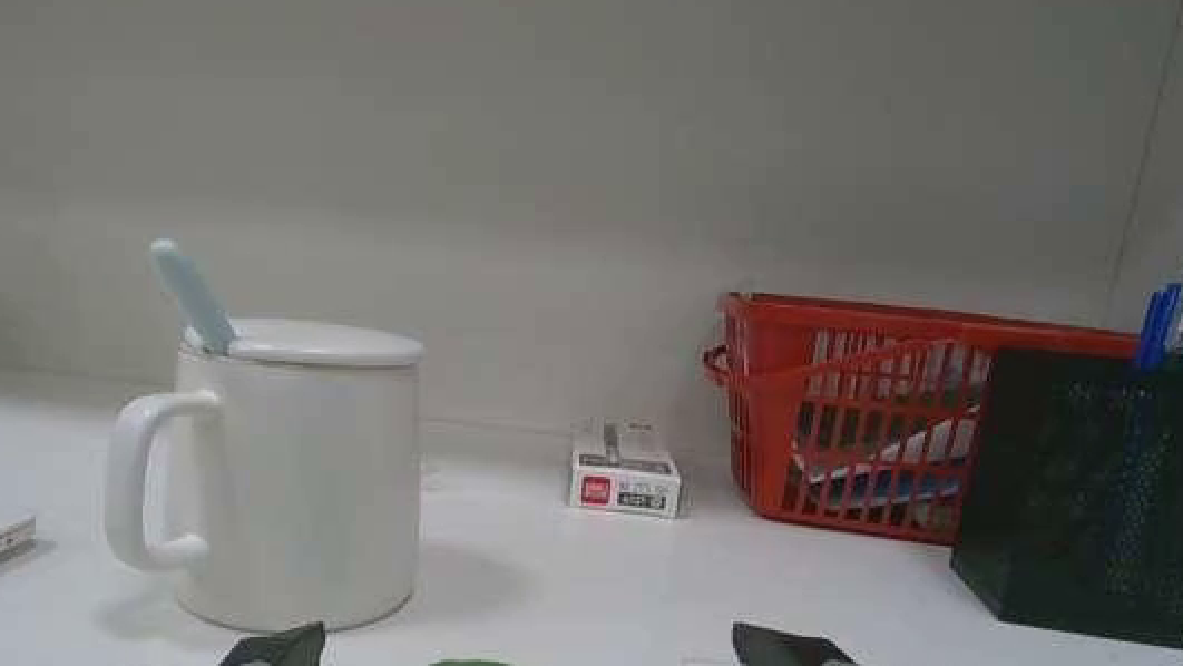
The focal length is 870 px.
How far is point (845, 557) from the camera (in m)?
0.425
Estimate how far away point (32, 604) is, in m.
0.292
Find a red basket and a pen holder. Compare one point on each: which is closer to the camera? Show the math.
Red basket: at (852, 399), depth ~ 43.9 cm
Pen holder: at (1086, 522), depth ~ 34.4 cm
Depths: 34.4 < 43.9
Closer to the camera: pen holder
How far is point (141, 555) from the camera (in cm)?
26.6
